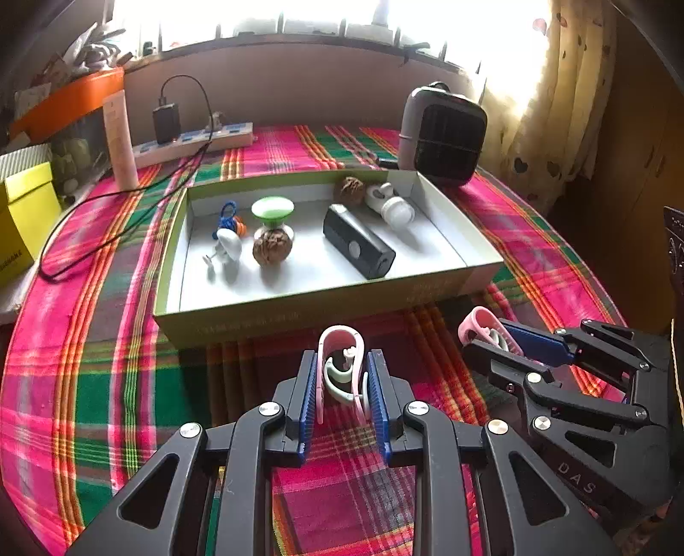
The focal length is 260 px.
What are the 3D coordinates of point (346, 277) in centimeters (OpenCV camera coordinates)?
(0.3, -1.0, 19.1)

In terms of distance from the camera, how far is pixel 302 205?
24.6cm

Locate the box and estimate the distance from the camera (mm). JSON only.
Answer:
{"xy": [325, 314], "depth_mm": 153}

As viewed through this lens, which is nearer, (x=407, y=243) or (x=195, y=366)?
(x=195, y=366)

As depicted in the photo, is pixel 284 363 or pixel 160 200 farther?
pixel 160 200

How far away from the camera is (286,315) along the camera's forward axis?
0.14 meters

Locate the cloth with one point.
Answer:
(86,385)

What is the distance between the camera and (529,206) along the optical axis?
0.36 metres

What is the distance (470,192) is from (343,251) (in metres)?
0.26

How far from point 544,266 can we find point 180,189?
0.45m

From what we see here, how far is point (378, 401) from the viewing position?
0.08m

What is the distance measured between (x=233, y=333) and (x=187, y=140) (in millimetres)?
371

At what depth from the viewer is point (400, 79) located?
0.48 m

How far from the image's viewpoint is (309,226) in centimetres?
22.6

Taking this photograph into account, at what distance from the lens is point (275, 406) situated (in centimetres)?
7.9

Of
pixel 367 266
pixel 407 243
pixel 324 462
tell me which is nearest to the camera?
pixel 324 462

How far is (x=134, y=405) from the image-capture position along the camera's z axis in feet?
0.36

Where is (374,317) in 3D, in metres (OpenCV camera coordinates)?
(0.021, 0.018, 0.173)

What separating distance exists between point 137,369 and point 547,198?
41.85 inches
